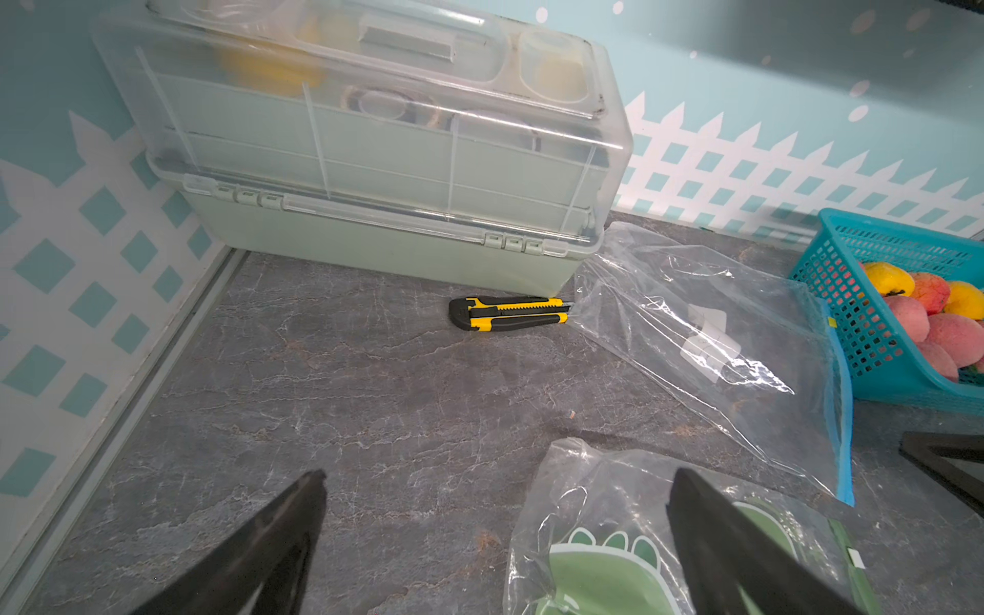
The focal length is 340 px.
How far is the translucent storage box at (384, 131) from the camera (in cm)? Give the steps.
Actual size ≈ 39.3 cm
Opposite edges: (116, 88), (625, 170)
Size in the image = √((625 − 116)² + (170 − 88)²) = 516 px
Depth = focal length × actual size ÷ size in the image = 340 × 39.3 ÷ 516 = 25.9 cm
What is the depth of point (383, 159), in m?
0.285
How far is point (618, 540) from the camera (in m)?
0.309
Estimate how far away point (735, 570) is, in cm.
7.1
